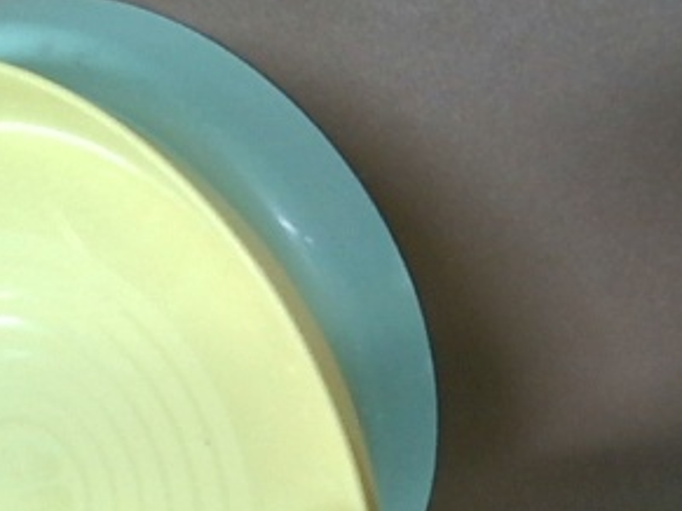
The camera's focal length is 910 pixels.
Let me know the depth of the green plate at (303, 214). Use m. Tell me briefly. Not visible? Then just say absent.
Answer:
0.184 m from the camera.
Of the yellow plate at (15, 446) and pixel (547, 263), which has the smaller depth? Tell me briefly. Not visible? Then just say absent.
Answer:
Pixel (547, 263), by the look of it.
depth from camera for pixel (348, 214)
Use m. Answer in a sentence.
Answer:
It's about 0.185 m away.
